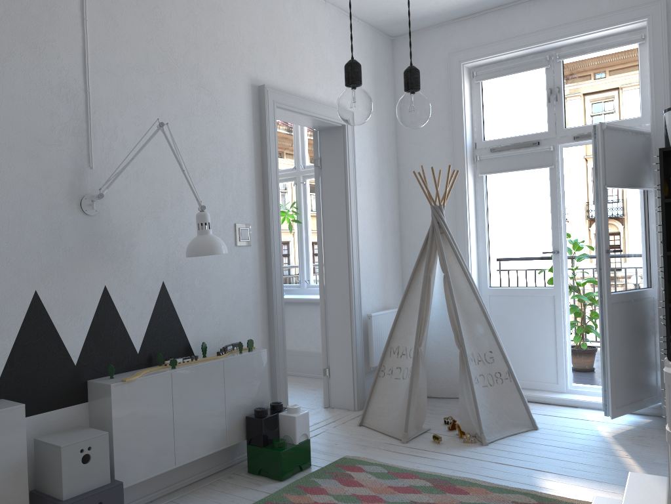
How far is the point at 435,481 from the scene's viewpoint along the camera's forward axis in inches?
112

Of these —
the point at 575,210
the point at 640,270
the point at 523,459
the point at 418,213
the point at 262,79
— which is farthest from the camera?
the point at 575,210

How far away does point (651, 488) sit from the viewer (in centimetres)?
210

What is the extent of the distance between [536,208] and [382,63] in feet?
5.55

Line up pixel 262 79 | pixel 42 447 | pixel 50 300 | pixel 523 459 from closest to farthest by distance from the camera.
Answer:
pixel 42 447
pixel 50 300
pixel 523 459
pixel 262 79

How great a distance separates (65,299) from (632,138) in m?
3.42

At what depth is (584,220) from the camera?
985 inches

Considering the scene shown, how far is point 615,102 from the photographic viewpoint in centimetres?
400

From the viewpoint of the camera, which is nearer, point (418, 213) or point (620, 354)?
point (620, 354)

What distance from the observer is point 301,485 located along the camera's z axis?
2852 mm

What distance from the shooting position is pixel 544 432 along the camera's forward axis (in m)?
3.55

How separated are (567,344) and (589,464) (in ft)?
4.58

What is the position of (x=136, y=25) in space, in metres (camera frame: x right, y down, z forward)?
(-0.96, -1.12, 2.82)

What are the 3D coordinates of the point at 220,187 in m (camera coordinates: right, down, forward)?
(-0.64, -0.39, 3.23)

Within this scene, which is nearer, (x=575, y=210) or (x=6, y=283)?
(x=6, y=283)

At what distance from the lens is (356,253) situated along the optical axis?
423 cm

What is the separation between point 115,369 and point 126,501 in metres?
0.62

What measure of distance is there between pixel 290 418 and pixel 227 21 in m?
2.24

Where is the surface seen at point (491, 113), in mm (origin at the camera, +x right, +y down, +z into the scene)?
(1214, -1114, 4514)

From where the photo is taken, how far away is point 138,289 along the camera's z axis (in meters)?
2.78

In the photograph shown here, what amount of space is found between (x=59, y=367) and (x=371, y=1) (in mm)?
3175

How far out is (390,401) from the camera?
3.75 m

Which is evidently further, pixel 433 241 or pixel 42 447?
pixel 433 241
